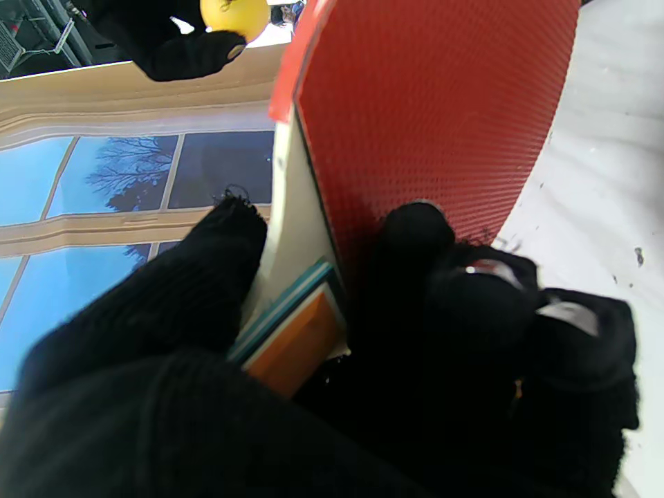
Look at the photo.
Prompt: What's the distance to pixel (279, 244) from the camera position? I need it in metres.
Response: 0.081 m

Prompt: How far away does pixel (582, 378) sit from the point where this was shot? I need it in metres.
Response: 0.077 m

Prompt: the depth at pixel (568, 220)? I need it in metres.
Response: 0.315 m

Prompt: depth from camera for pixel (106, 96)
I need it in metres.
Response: 0.862 m

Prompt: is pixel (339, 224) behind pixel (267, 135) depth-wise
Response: no

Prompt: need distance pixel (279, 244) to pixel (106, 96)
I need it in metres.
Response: 0.993 m

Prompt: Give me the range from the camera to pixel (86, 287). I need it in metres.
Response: 0.553 m

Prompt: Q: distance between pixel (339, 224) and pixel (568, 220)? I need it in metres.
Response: 0.298 m

